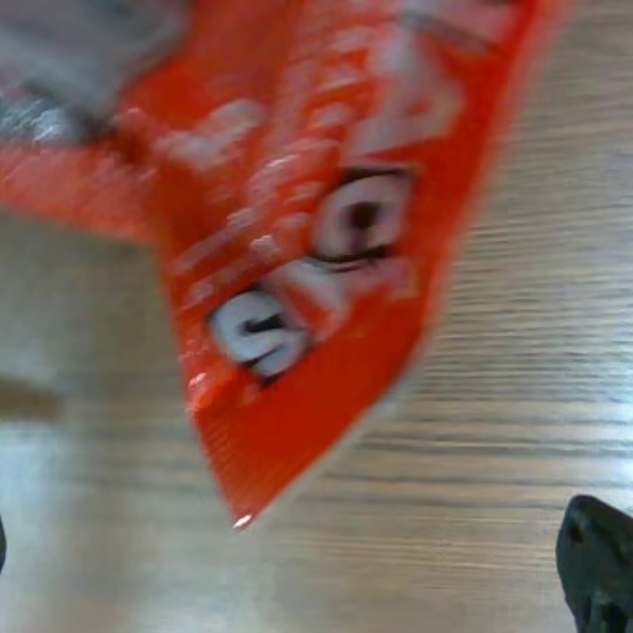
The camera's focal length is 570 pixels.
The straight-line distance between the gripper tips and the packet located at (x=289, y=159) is 63mm.
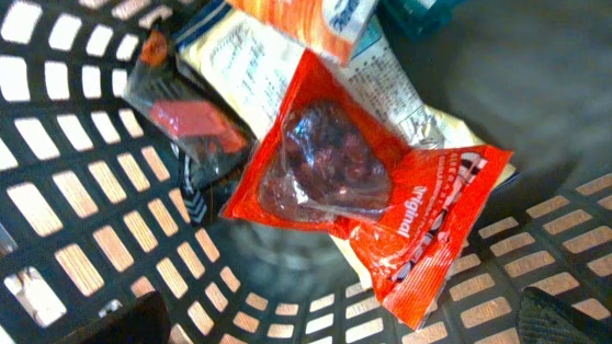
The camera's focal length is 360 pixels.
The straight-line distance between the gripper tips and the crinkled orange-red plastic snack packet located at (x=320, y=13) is 150mm.
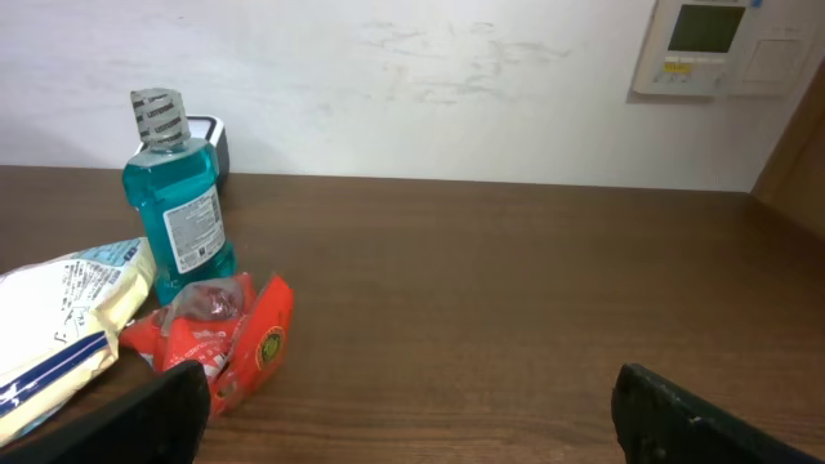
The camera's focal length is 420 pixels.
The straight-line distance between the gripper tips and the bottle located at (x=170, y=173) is 277mm.
